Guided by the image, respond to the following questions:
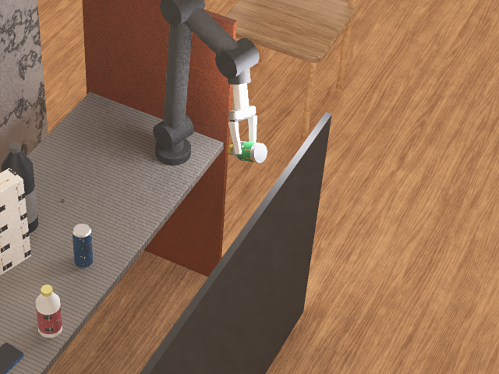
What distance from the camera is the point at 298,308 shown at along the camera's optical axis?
3.996m

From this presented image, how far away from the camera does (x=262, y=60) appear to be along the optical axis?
511.4cm

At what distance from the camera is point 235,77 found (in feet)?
10.796

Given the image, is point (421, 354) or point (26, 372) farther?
point (421, 354)

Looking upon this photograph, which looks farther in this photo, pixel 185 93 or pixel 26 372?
pixel 185 93

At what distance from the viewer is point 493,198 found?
179.92 inches

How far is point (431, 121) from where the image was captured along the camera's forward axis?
16.016ft

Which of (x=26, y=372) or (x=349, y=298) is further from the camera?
(x=349, y=298)

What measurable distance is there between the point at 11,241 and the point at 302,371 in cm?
118.9

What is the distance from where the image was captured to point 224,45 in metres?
3.259

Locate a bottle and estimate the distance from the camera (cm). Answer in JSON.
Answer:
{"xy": [249, 152], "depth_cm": 332.9}

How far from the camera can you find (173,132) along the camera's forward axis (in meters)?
3.537

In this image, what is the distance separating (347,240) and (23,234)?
1508 millimetres

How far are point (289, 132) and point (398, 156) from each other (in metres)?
0.454

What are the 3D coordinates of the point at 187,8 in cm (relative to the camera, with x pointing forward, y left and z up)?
(319.9, 17.1, 49.4)

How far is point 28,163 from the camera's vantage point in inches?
127.06

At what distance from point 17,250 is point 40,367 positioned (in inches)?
14.94

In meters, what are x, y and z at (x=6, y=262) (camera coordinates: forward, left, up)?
(3.247, 0.681, -0.213)
